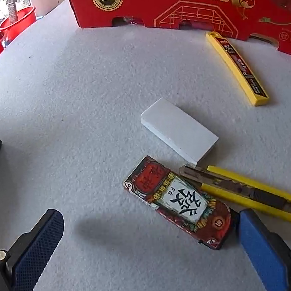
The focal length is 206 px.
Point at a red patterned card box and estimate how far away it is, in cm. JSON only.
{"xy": [181, 202], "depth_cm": 10.7}
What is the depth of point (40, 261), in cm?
7.8
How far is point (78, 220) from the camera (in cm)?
11.6
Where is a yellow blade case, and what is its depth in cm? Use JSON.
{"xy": [238, 69], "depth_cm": 15.4}
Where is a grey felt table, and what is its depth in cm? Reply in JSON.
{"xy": [87, 92], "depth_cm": 16.1}
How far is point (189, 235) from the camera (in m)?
0.109
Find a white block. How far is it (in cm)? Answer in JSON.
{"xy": [179, 129], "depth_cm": 12.8}
